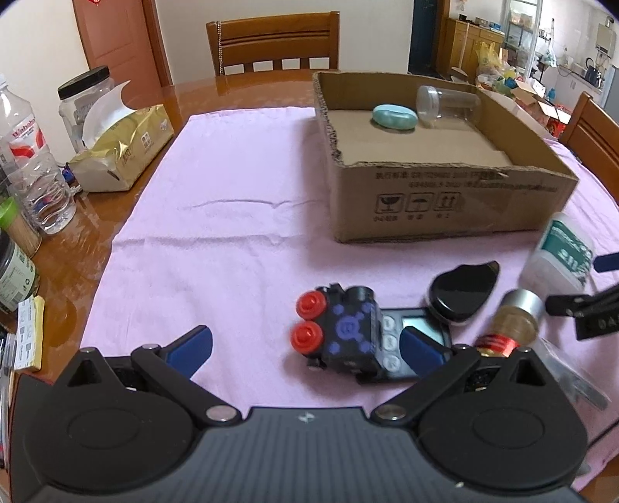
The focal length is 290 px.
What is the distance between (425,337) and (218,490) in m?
0.106

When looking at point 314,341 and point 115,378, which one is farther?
point 314,341

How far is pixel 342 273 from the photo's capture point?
0.704 feet

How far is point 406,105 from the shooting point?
14.18 inches

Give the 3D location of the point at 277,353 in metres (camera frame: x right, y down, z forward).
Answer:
(-0.019, 0.060, 0.179)

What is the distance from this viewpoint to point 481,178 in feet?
0.588

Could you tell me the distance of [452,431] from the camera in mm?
49

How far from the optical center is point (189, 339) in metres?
0.115

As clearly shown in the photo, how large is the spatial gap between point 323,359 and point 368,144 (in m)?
0.247

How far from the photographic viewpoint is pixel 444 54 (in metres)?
2.706

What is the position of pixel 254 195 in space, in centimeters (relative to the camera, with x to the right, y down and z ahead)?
(-5.0, -6.3, 27.1)

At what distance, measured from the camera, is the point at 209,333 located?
13.3cm

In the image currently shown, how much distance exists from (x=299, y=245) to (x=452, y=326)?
133mm

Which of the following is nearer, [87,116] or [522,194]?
[522,194]

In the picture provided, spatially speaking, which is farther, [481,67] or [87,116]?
[481,67]

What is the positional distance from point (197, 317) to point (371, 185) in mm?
153

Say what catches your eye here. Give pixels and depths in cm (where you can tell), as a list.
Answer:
- silver cap [524, 301]: 14.8 cm
- cardboard box [453, 201]: 19.8 cm
- teal oval case [395, 117]: 31.5 cm
- black oval case [460, 292]: 17.8 cm
- small digital scale [389, 343]: 17.1 cm
- clear jar [447, 103]

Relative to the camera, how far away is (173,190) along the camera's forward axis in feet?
0.938
